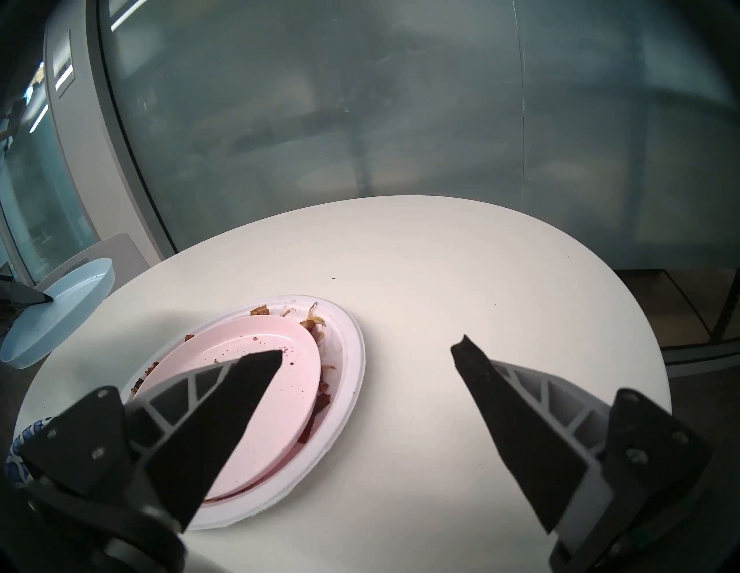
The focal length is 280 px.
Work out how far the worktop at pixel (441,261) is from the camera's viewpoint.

15.3 inches

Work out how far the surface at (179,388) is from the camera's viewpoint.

2.9 inches

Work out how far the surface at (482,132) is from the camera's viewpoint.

25.8 inches

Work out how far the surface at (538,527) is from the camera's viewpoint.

4.8 inches

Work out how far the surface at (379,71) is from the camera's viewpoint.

25.3 inches

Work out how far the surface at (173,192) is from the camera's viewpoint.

41.0 inches

